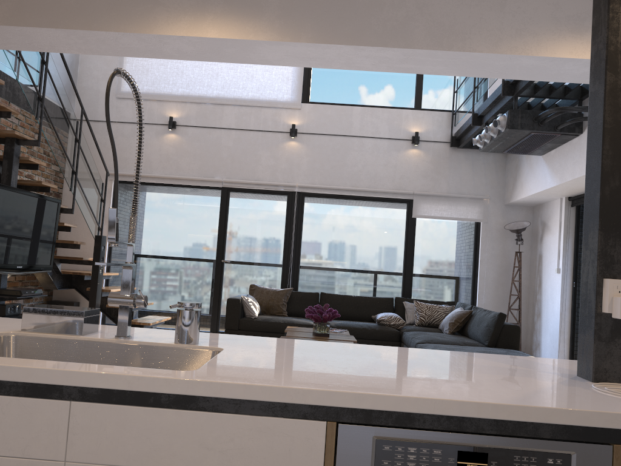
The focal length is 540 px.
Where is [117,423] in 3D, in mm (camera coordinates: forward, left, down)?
(1202, 430, 407)

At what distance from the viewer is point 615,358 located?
1.52 meters

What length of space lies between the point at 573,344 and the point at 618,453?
5.73 metres

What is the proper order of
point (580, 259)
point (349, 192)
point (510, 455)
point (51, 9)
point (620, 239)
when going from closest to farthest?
point (510, 455) < point (620, 239) < point (51, 9) < point (580, 259) < point (349, 192)

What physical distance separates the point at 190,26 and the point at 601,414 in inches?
108

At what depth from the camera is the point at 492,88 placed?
24.6ft

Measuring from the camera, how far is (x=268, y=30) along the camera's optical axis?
2.99 metres

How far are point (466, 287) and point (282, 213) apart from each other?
9.06 ft

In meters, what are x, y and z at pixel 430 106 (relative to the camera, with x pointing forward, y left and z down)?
(7.58, -1.70, -1.90)

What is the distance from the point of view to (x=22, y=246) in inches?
197

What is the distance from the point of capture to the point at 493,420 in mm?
1179

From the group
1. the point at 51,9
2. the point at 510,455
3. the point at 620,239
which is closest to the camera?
the point at 510,455

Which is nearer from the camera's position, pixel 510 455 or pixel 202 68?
pixel 510 455

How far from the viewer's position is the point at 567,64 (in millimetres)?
3026

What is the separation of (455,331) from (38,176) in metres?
5.52

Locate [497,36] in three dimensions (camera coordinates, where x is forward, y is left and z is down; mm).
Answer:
(2955, -1028, -1127)

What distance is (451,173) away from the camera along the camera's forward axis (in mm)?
7456

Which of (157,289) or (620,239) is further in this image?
(157,289)

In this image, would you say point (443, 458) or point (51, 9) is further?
point (51, 9)

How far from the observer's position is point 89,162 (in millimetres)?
6227

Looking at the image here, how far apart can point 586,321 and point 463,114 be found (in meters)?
5.83

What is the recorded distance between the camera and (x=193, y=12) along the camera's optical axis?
9.88 feet

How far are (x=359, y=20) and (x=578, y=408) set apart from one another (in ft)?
7.96
